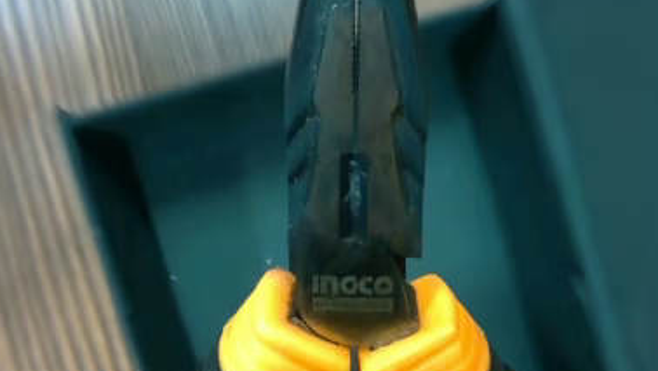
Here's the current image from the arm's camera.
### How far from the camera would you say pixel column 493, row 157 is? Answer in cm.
28.1 cm.

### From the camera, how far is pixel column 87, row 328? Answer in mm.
294 mm.

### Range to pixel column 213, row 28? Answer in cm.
29.5 cm.

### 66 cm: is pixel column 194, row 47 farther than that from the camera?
No.

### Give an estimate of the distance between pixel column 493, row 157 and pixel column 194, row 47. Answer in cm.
16.3 cm.

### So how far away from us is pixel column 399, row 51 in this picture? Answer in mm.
84 mm.

